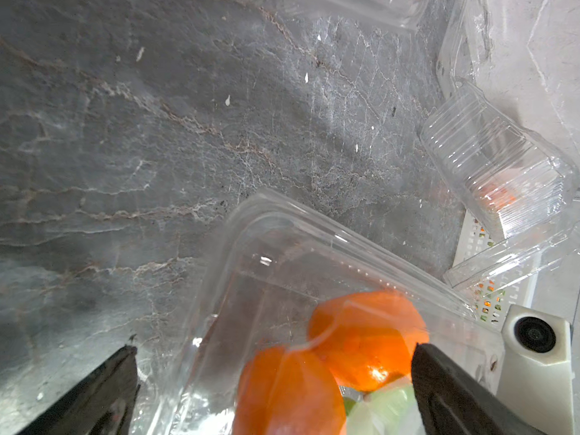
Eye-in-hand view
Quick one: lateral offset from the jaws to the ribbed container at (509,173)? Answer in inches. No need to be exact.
7in to the right
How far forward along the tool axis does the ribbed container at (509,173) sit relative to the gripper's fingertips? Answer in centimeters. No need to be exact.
15cm
